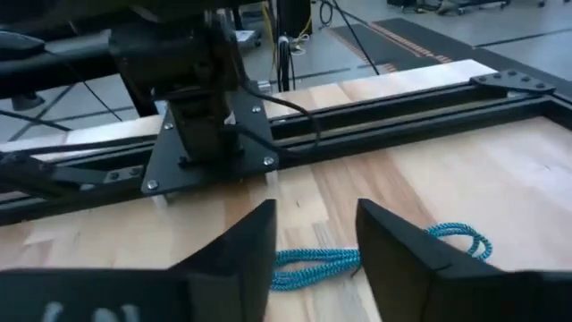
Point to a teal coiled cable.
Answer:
[313, 262]

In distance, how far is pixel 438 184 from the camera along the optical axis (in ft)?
0.816

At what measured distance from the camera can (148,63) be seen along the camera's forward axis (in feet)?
0.623

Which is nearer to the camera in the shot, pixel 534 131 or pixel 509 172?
pixel 509 172

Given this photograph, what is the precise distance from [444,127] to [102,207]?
35.0 cm

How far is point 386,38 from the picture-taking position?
125.83 inches

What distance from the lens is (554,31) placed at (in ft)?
9.391

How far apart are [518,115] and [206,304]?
379 mm

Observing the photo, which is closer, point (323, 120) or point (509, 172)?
point (509, 172)

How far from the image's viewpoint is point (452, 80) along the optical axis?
0.387 meters

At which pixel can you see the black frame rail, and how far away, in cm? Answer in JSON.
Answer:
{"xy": [402, 107], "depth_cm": 33.0}

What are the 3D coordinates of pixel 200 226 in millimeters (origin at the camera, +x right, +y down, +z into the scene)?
(-74, 55, 241)

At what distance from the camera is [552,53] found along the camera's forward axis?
8.124ft

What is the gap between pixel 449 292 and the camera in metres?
0.052

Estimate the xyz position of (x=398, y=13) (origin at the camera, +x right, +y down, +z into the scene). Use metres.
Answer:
(1.499, -2.025, 3.934)

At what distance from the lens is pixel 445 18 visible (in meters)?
3.563

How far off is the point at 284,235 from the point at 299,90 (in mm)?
252

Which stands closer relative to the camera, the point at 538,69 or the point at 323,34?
the point at 538,69

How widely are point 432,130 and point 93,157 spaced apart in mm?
362
